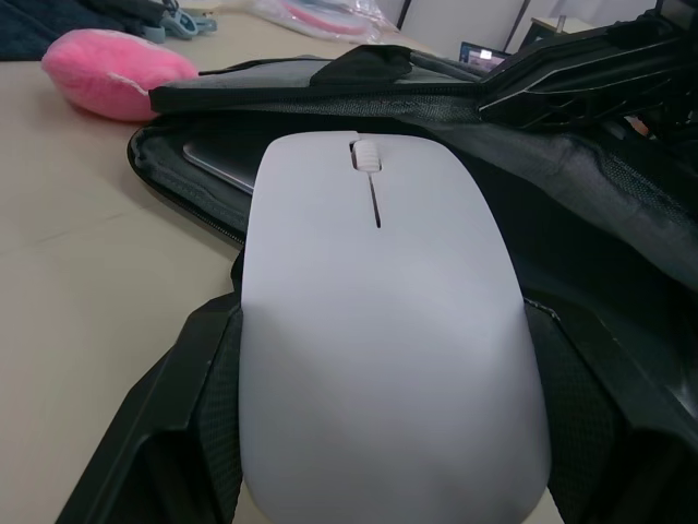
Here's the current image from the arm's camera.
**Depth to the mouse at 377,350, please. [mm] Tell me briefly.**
About 69 millimetres.

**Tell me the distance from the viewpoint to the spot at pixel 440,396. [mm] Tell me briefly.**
About 67 millimetres.

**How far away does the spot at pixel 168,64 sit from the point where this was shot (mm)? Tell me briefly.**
It's roughly 274 millimetres from the lens.

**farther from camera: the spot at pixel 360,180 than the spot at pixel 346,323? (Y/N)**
Y.

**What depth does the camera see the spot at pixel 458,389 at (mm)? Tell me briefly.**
Maybe 68 millimetres.

